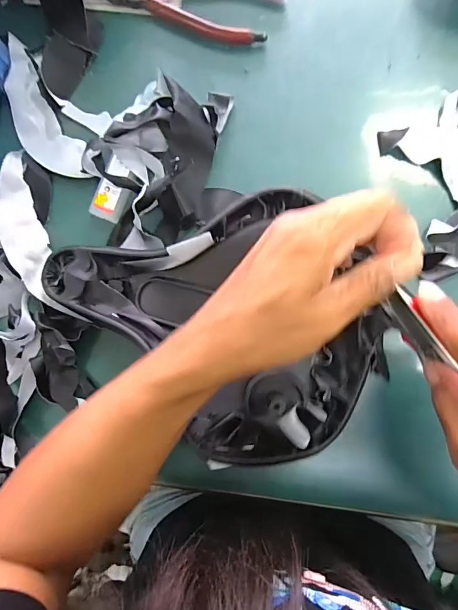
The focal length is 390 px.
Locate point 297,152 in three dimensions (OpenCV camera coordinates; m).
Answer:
(0.055, -0.123, 0.340)

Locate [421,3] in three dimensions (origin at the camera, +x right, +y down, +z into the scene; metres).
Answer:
(0.152, -0.237, 0.350)

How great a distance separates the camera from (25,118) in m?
0.36

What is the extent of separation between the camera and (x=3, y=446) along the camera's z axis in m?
0.31

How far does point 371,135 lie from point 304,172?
0.06 metres

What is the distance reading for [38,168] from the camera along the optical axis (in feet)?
1.16

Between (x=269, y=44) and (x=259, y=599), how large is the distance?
1.301 ft

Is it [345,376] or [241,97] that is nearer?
[345,376]

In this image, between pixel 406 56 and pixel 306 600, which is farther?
pixel 406 56

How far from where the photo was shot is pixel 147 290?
0.29m

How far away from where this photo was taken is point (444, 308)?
0.23 metres

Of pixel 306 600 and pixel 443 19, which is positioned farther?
pixel 443 19

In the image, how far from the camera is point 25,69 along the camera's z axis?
35.1 cm

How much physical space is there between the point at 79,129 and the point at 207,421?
11.15 inches

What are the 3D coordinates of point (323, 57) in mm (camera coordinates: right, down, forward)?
(76, -201, 351)

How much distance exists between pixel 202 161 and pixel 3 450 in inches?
11.63

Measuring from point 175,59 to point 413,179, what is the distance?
224mm

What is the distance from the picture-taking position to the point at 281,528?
1.272 ft

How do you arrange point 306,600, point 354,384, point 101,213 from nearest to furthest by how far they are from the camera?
point 306,600, point 354,384, point 101,213

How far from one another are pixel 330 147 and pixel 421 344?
0.18 metres

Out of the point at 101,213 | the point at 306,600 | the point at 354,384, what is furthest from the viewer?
the point at 101,213

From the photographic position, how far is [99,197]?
0.34 metres

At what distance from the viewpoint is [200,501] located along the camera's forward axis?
0.40 meters
